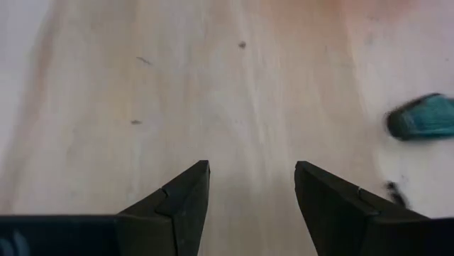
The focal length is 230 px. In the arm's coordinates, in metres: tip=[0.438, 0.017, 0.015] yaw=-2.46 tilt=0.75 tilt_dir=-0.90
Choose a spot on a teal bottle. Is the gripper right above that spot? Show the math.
Teal bottle: at (422, 116)
Spot straight below the gripper: (248, 173)
Gap right in the picture: about 0.089 m
Gap up in the picture: about 0.027 m
Picture right, in the arm's axes = (cos(yaw), sin(yaw)) = (cos(-2.46), sin(-2.46)) = (-0.777, -0.630)
Picture up, in the arm's axes = (-sin(yaw), cos(yaw)) = (0.630, -0.777)
Move = gap right * picture right + gap up * picture up = 0.089 * (-0.777, -0.630) + 0.027 * (0.630, -0.777) = (-0.052, -0.077) m
Target = tip + move = (0.438, 0.017) + (-0.052, -0.077) = (0.386, -0.060) m
Distance to move = sqrt((-0.052)^2 + (-0.077)^2) = 0.093 m
Lined up (within 0.02 m)? 0.093 >= 0.02, so no
